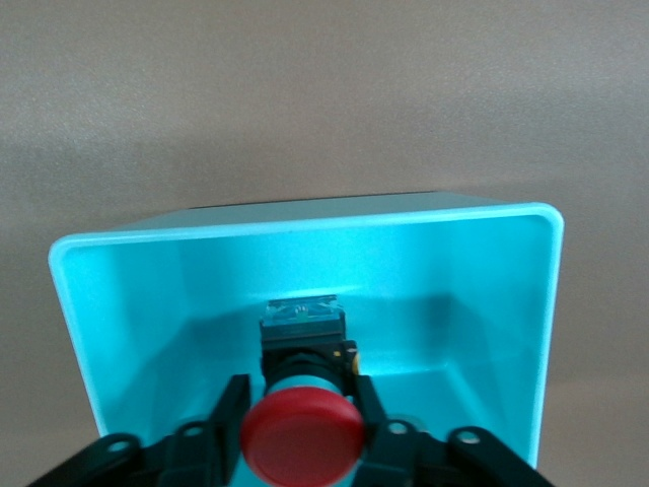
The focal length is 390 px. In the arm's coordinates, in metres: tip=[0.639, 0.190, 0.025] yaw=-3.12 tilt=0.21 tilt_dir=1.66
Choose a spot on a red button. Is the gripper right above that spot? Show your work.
Red button: pixel (305, 441)
Where the gripper would land: (306, 344)
Error right in the image ≈ 0.003 m
Error up in the image ≈ 0.017 m (as if seen from straight overhead; perspective puts the point's pixel below the landing spot)
Image right, in the arm's axes = (cos(yaw), sin(yaw)) = (cos(-3.12), sin(-3.12)) = (-1.000, -0.022)
Image up, in the arm's axes = (-sin(yaw), cos(yaw)) = (0.022, -1.000)
Move = error right · image right + error up · image up = 0.003 · (-1.000, -0.022) + 0.017 · (0.022, -1.000) = (-0.003, -0.017) m
New position = tip + move = (0.639, 0.190) + (-0.003, -0.017) = (0.636, 0.173) m
Distance to move = √((-0.003)² + (-0.017)²) = 0.017 m
Lined up (within 0.02 m)? 0.017 < 0.02, so yes
